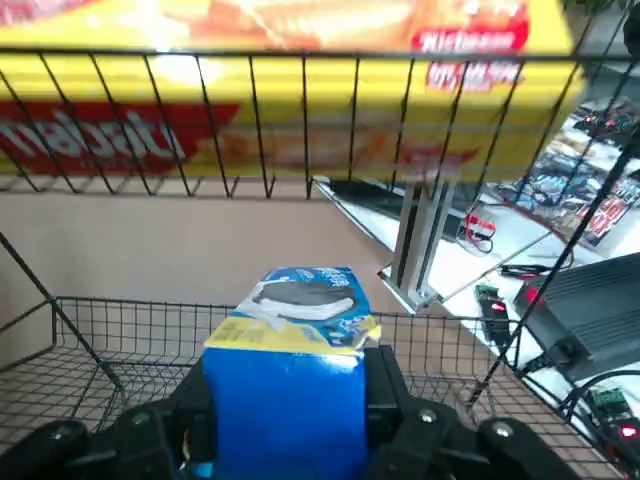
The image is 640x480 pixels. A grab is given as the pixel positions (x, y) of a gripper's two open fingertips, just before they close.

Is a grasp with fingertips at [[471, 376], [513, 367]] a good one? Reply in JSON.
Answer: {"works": true}

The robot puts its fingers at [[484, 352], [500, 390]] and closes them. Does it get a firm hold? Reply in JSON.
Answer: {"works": true}

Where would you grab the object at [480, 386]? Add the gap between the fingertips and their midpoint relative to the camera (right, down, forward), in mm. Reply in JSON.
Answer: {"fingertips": [[482, 377], [503, 366]], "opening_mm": 26, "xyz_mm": [163, 123, 369]}

